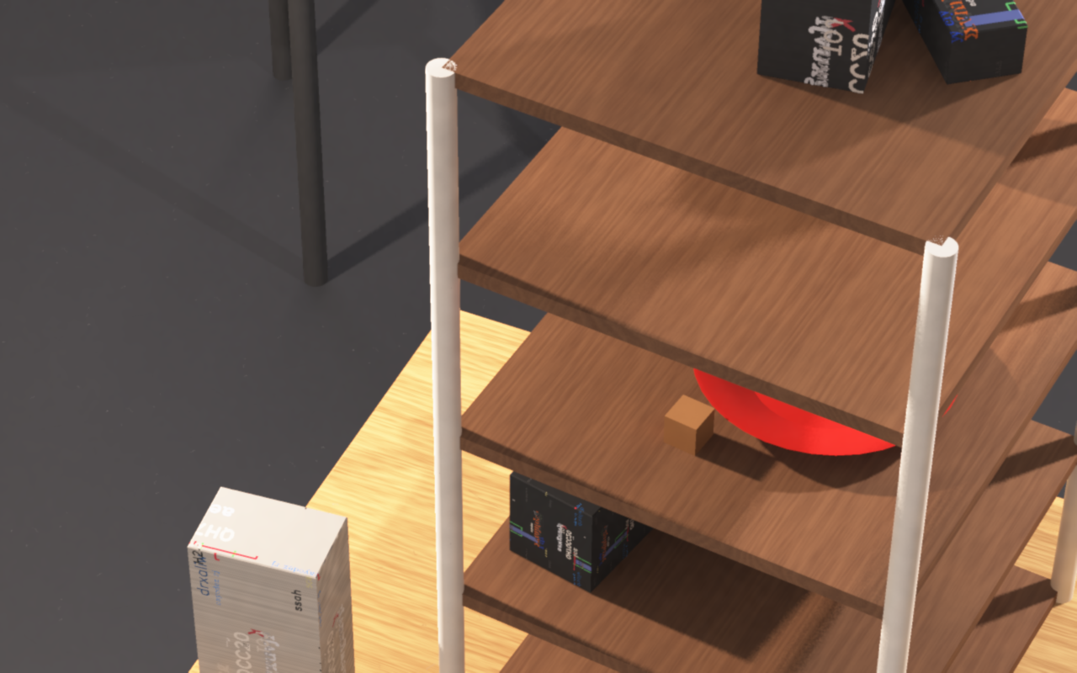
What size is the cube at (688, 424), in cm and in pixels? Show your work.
Actual size ≈ 3.4 cm
Edges: (665, 414), (712, 435)
Apparent size = √((712 − 665)² + (435 − 414)²) = 51 px
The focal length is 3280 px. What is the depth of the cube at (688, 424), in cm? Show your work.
Depth = focal length × actual size ÷ apparent size = 3280 × 3.4 ÷ 51 = 218.7 cm
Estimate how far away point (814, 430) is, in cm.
207.5
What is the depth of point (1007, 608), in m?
2.368
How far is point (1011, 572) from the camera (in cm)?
239.4
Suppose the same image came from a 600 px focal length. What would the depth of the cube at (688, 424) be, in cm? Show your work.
Depth = focal length × actual size ÷ apparent size = 600 × 3.4 ÷ 51 = 40.0 cm
